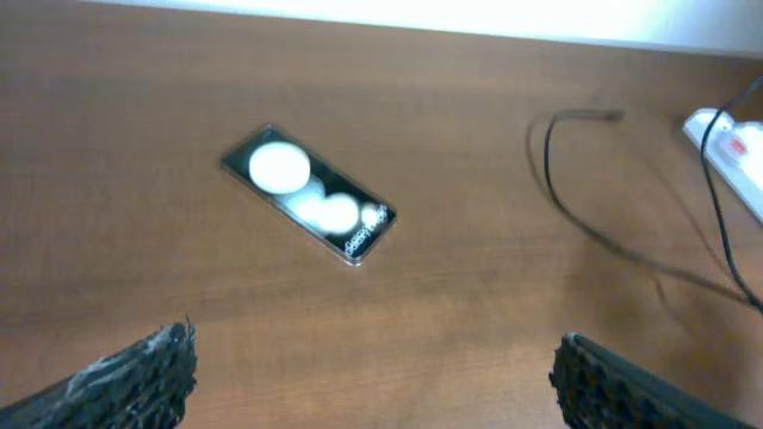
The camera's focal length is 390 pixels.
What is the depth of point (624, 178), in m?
0.47
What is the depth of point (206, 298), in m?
0.29
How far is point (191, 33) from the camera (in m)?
0.46
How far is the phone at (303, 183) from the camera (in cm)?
39.0
